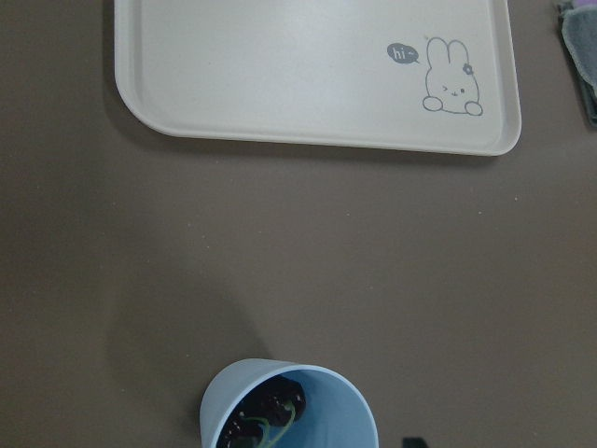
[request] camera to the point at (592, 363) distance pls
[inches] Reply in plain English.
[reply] The range from the camera to the point at (592, 363) is 14.5 in.
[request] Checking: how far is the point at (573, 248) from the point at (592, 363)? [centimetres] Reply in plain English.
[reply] The vector from the point at (573, 248) to the point at (592, 363) has a length of 9.9 cm.
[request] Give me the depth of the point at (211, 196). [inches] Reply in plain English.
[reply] The point at (211, 196) appears at a camera distance of 10.4 in.
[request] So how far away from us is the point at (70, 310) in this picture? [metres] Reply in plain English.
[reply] Measured from the camera, the point at (70, 310) is 0.229 m away.
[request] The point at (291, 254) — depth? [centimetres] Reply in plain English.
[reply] The distance from the camera to the point at (291, 254) is 27.9 cm.
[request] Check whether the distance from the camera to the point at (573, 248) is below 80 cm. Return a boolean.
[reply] True
